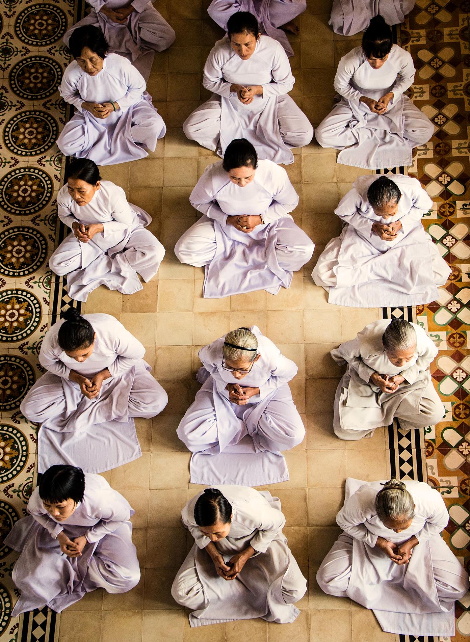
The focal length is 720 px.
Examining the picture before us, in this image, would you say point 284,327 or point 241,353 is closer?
point 241,353

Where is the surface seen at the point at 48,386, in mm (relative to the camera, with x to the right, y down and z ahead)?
(-994, 351, 3850)

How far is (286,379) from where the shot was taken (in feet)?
12.3

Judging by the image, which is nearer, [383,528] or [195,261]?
[383,528]

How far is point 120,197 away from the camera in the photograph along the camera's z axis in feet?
13.0

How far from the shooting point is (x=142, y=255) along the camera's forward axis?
13.6ft

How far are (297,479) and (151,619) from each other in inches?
40.0

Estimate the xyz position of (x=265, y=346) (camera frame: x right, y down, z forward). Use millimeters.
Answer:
(149, 125, 3561)

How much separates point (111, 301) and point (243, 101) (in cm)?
143

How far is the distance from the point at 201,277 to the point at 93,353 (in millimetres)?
890

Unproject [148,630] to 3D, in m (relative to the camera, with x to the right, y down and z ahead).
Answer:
(-0.43, 1.55, 3.62)

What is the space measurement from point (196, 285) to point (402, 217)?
1227 mm

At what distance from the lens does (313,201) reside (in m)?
4.36

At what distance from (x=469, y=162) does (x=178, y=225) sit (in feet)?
5.87

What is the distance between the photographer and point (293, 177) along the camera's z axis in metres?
4.41

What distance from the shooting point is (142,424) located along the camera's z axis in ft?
13.1

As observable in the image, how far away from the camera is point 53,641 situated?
11.9 ft

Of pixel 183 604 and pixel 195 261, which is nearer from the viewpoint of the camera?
pixel 183 604

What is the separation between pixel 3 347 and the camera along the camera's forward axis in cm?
417

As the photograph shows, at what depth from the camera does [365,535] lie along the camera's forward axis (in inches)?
139

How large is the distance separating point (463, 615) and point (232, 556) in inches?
46.0
